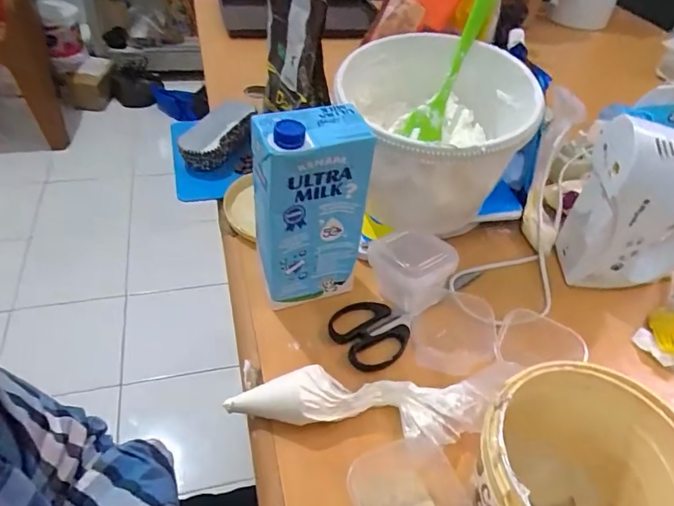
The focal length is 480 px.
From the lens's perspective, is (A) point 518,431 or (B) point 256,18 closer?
(A) point 518,431

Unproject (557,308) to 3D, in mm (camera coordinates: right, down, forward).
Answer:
(256, 65, 557)

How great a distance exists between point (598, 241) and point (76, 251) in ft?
6.610

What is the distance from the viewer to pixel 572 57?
115.1cm

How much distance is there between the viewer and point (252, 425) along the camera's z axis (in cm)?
41.8

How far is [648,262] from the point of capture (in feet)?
1.793

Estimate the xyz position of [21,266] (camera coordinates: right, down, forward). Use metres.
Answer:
(-1.291, 0.054, 1.964)

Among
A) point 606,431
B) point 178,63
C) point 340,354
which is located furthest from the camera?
point 178,63

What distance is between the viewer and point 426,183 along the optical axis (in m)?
0.487

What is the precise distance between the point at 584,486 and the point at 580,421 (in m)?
0.049

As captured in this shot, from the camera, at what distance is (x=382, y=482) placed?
383 mm

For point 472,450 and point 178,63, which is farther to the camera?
point 178,63

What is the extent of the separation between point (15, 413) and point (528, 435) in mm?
368

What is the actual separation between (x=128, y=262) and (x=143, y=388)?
0.972m

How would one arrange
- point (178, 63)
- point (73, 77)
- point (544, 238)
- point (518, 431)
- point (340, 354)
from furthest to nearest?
point (178, 63) → point (73, 77) → point (544, 238) → point (340, 354) → point (518, 431)

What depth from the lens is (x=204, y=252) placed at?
201.0cm

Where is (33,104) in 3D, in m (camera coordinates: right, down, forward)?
(-1.238, -0.606, 1.957)

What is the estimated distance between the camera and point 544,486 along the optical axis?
0.382 metres

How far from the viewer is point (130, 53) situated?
7.127ft

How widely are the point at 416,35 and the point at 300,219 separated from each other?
0.958 feet

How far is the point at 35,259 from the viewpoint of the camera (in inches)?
77.34

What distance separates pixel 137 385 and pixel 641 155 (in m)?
1.174

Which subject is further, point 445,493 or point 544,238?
point 544,238
